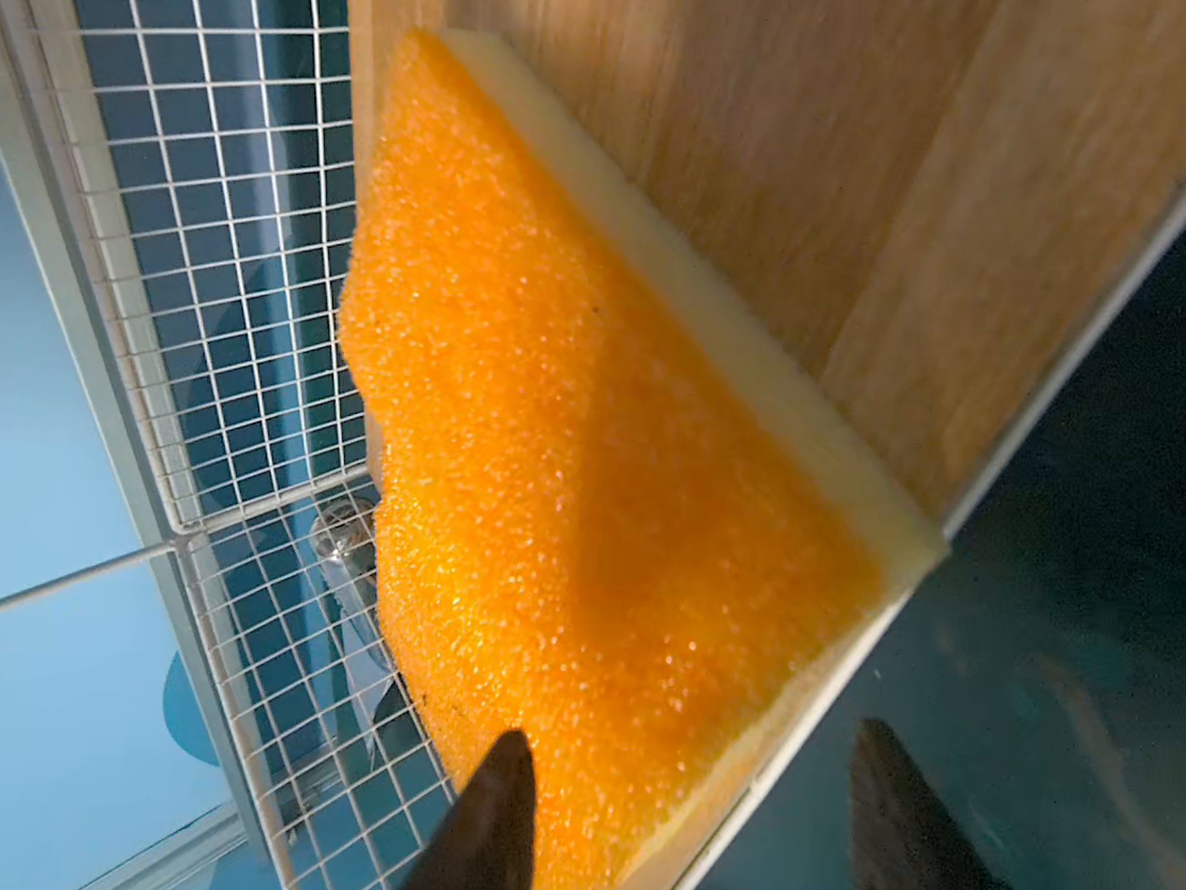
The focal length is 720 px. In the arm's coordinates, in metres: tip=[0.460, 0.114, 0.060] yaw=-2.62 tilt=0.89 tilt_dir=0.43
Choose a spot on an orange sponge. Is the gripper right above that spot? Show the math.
Orange sponge: at (646, 530)
Going straight down, the gripper lands at: (716, 723)
Gap right in the image ≈ -0.015 m
Gap up in the image ≈ 0.021 m
Image right, in the arm's axes = (cos(yaw), sin(yaw)) = (cos(-2.62), sin(-2.62)) = (-0.867, -0.498)
Image up, in the arm's axes = (-sin(yaw), cos(yaw)) = (0.498, -0.867)
Move = gap right * image right + gap up * image up = -0.015 * (-0.867, -0.498) + 0.021 * (0.498, -0.867) = (0.023, -0.011) m
New position = tip + move = (0.460, 0.114) + (0.023, -0.011) = (0.483, 0.103) m
Length of the move = sqrt(0.023^2 + (-0.011)^2) = 0.025 m
Lined up (within 0.02 m)? 0.025 >= 0.02, so no
